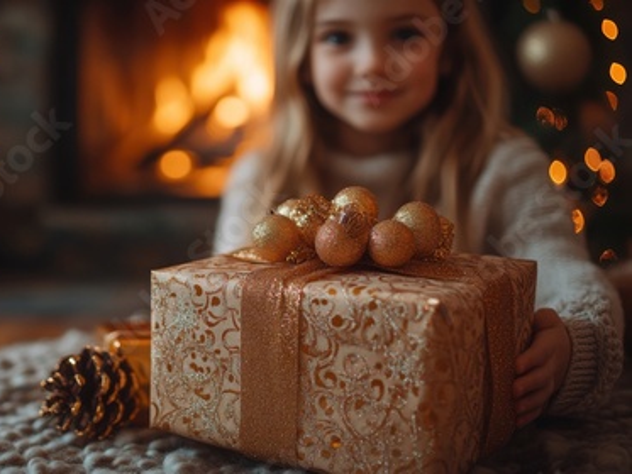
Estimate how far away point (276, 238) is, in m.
0.85
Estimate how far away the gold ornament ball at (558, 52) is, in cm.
152.1
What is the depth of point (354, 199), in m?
0.86
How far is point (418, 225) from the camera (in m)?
0.82
